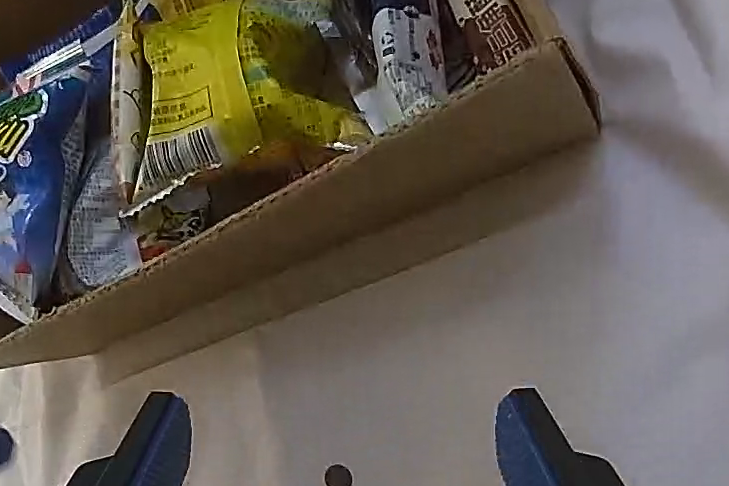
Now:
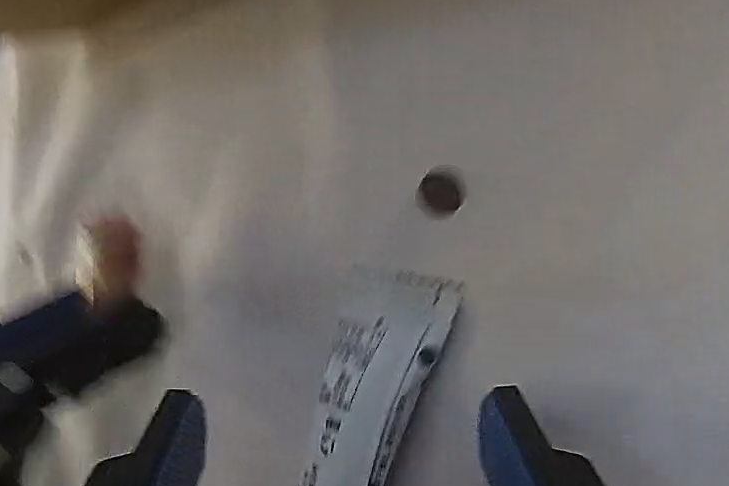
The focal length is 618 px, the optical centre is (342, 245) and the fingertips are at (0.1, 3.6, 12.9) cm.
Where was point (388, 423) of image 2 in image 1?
out of view
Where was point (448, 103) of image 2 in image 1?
[338, 422]
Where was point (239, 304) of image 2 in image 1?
out of view
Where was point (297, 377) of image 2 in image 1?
out of view
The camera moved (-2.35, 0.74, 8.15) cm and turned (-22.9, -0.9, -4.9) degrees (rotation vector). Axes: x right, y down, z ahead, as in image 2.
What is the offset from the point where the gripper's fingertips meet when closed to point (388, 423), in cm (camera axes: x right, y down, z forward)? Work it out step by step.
Same point in image 1: out of view, so can't triangulate
Depth: about 13.6 cm
Right of the camera = (x - centre x) * depth / focal length = (388 - 342) * 13.6 / 618 = 1.0 cm
Down from the camera = (y - centre y) * depth / focal length = (423 - 245) * 13.6 / 618 = 3.9 cm
From the fingertips = (right, down, depth) - fingertips = (1.0, 3.9, 13.6) - (0.1, 3.6, 12.9) = (0.9, 0.3, 0.7) cm
Between the fingers? maybe
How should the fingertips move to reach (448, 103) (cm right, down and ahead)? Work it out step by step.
Same point in image 1: (338, 422)
Lens distortion: small
With the camera's turn undone = (338, 422) rotated by (22.9, 0.9, 4.9) degrees = (344, 170)
Parallax in x = 344 - 448 = -104 px
Pixels from centre = 344 - 342 = 2 px
Depth = (focal length * move right - pixels from centre * move ahead) / parallax = (618 * (-2.35) - 2 * 8.15) / (-104) = (-1452.3 - 16.3) / (-104) = -1468.6 / (-104) = 14.1 cm
Right of the camera = (x - centre x) * depth / focal length = (448 - 342) * 14.1 / 618 = 2.4 cm
Down from the camera = (y - centre y) * depth / focal length = (103 - 245) * 14.1 / 618 = -3.2 cm
From the fingertips = (right, down, depth) - fingertips = (2.4, -3.2, 14.1) - (0.1, 3.6, 12.9) = (2.3, -6.8, 1.2) cm
Between the fingers? no
